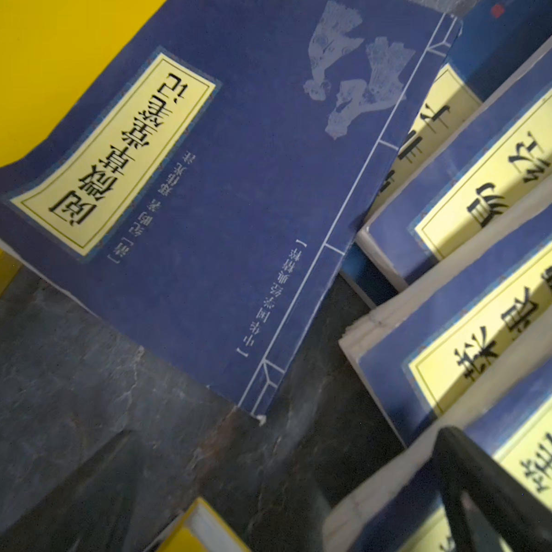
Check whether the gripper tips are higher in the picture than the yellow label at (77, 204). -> No.
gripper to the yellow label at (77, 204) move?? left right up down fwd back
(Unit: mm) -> Roughly 79 mm to the left, 56 mm up and 60 mm forward.
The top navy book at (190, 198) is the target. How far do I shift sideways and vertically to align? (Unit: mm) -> You'd go 37 mm to the left and 56 mm up.
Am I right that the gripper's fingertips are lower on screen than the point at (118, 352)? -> Yes.
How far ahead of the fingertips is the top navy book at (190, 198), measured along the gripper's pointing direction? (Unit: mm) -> Roughly 67 mm ahead of the tips.
